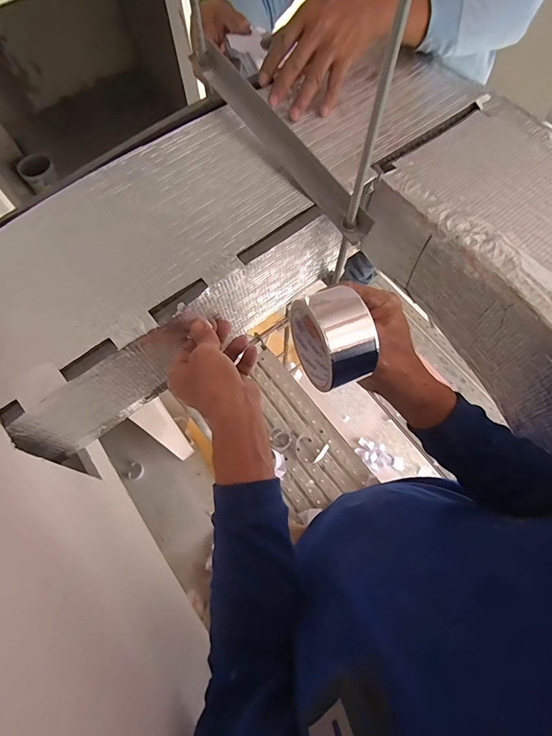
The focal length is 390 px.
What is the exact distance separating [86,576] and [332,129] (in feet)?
1.871

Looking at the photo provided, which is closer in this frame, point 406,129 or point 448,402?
point 448,402

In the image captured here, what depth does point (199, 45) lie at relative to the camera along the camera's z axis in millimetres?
470

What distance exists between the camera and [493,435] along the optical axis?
38.6cm

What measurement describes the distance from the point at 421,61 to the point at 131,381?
59.9 cm

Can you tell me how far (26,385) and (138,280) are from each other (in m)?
0.156

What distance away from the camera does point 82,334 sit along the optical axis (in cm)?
41.0

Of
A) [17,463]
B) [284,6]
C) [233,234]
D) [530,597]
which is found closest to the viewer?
[530,597]

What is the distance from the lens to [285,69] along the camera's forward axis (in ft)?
1.606

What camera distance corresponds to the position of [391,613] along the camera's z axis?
25.4cm

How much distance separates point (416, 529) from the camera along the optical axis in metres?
0.337

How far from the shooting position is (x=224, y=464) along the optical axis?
381 mm

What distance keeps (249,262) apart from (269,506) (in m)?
0.263

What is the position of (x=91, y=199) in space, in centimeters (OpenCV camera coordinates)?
(-22.3, -20.4, 47.1)

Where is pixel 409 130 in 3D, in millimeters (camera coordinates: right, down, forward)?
(173, -308, 506)

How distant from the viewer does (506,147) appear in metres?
0.483

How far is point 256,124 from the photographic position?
0.466 metres

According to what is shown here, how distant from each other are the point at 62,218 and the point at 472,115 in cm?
54.3

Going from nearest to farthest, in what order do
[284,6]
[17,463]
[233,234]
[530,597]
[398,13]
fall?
[530,597], [398,13], [17,463], [233,234], [284,6]

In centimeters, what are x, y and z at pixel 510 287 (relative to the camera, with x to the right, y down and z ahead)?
(24.3, -8.4, 40.5)

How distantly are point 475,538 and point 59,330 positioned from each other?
43.4 cm

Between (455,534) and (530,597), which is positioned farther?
(455,534)

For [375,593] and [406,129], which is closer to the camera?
[375,593]
